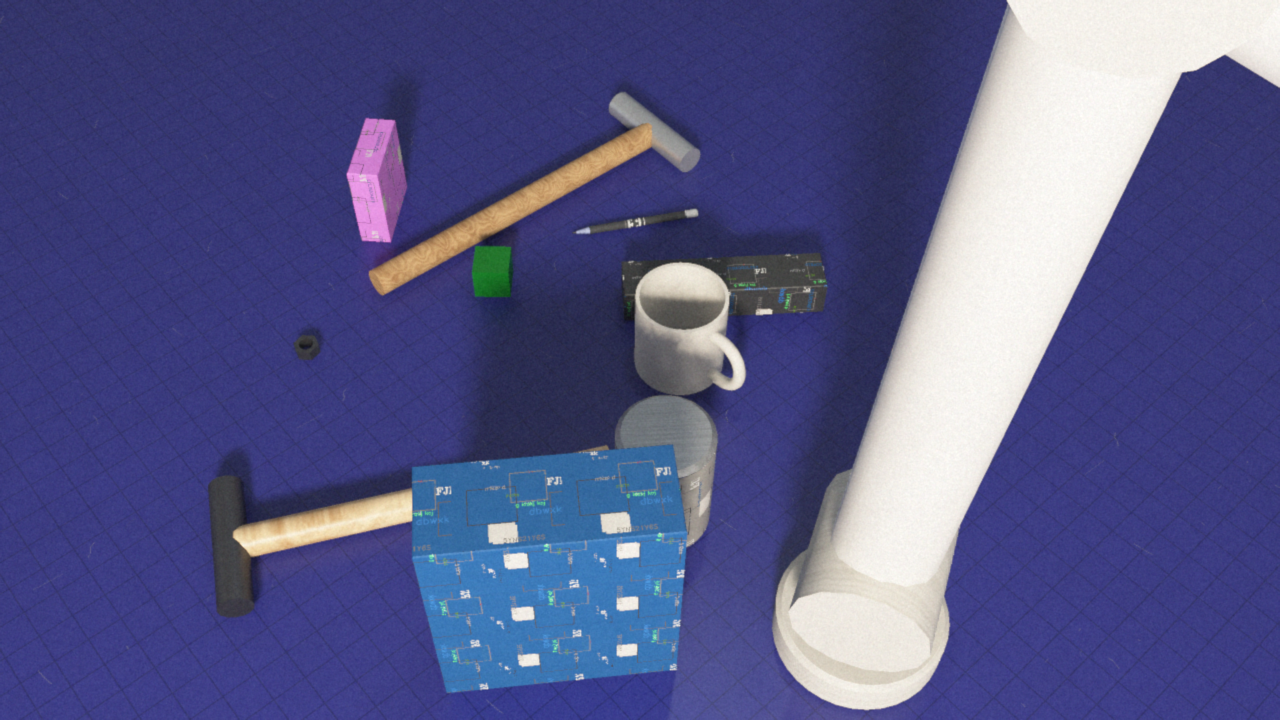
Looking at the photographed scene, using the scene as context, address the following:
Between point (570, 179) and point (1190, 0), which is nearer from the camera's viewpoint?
point (1190, 0)

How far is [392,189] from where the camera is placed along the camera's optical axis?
3.777ft

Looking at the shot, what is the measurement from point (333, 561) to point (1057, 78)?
66.7 centimetres

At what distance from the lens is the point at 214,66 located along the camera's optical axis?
1.320 metres

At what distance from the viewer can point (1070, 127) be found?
19.33 inches

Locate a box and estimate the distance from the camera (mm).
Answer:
(377, 180), 1099 mm

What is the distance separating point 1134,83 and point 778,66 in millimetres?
886

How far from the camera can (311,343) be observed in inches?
42.40

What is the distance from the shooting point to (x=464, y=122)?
1.268 m

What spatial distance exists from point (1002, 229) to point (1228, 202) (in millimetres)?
789

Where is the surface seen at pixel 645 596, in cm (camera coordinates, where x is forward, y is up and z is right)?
(80.4, -15.3, 0.4)

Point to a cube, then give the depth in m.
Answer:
[492, 271], 1.095 m

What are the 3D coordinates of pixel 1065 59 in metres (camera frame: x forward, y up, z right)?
(0.453, 0.109, 0.155)

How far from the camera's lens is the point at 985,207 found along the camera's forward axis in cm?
54.2

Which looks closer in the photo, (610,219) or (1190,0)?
(1190,0)

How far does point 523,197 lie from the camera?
1.165 m

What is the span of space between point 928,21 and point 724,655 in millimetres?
807

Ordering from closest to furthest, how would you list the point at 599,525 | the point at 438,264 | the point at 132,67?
1. the point at 599,525
2. the point at 438,264
3. the point at 132,67

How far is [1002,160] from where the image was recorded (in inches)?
20.51
